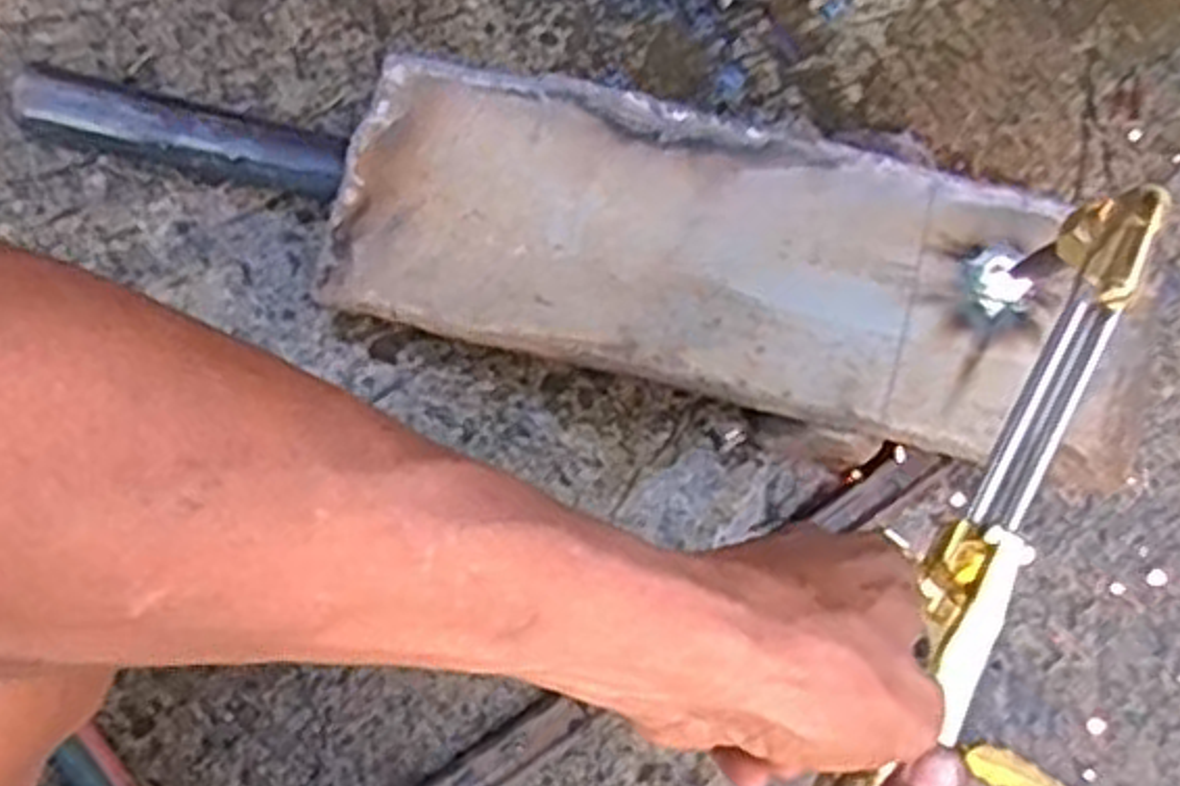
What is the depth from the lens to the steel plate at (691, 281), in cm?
56.8
